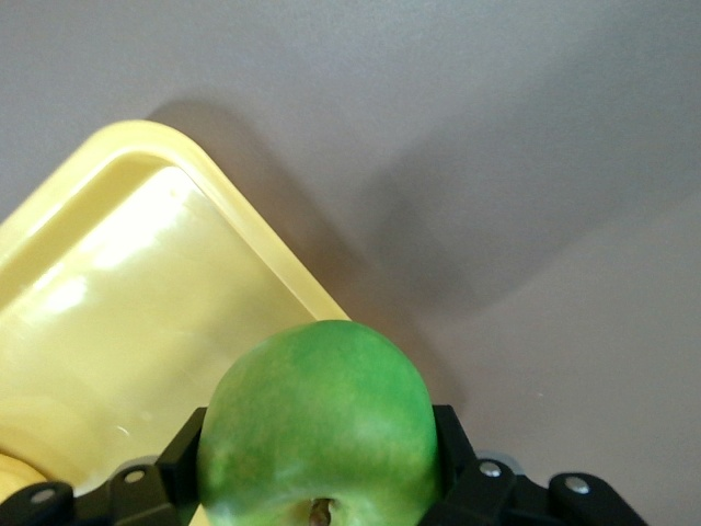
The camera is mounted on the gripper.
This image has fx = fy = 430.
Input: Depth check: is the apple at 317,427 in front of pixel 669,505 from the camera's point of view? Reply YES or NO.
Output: YES
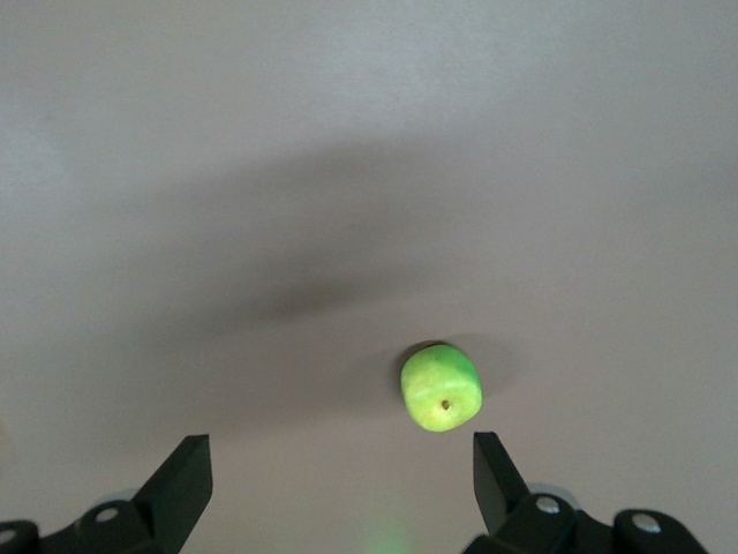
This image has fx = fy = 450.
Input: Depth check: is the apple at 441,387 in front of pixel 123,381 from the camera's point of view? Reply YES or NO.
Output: YES
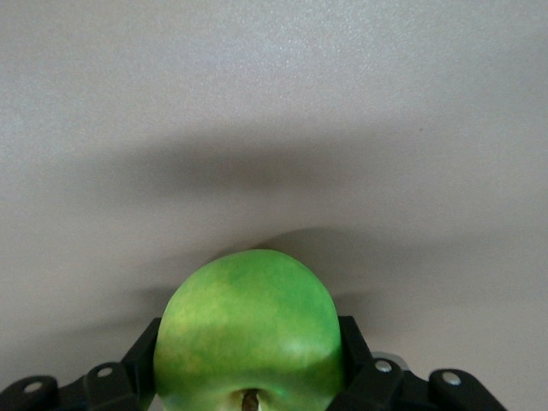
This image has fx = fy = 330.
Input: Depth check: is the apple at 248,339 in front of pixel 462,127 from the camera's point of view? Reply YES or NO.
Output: YES
